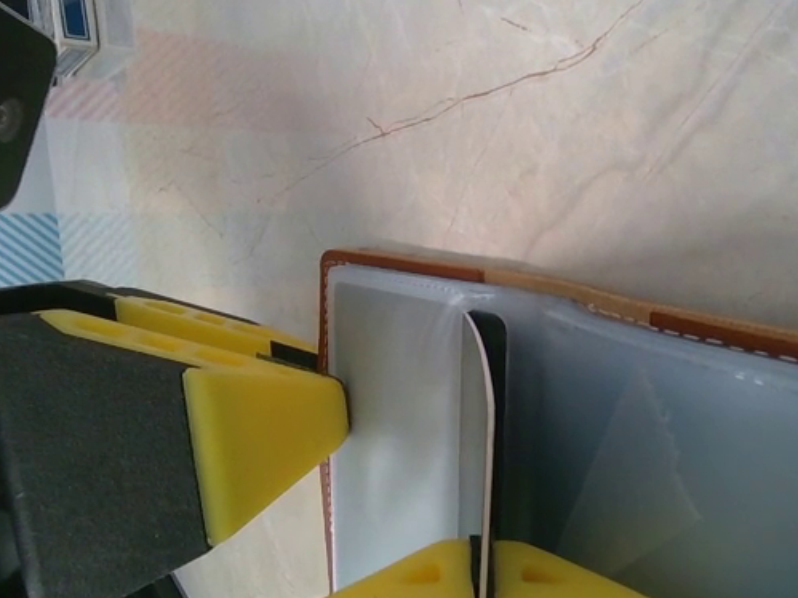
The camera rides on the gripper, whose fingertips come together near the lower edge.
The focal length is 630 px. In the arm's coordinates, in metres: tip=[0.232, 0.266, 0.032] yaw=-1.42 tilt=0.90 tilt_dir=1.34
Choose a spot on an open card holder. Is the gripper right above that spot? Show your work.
Open card holder: pixel (738, 483)
Where the gripper would land: (567, 538)
Offset right in the picture ≈ 0.029 m
Offset up in the picture ≈ 0.019 m
Picture right, in the arm's axes = (cos(yaw), sin(yaw)) = (cos(-1.42), sin(-1.42)) = (0.150, -0.989)
Picture up, in the arm's axes = (-sin(yaw), cos(yaw)) = (0.989, 0.150)
Move = offset right × picture right + offset up × picture up = 0.029 × (0.150, -0.989) + 0.019 × (0.989, 0.150) = (0.023, -0.026) m
Target = tip + move = (0.232, 0.266) + (0.023, -0.026) = (0.255, 0.240) m
Distance to move = √(0.023² + (-0.026)²) = 0.035 m
Lined up (within 0.02 m)? 0.035 ≥ 0.02, so no
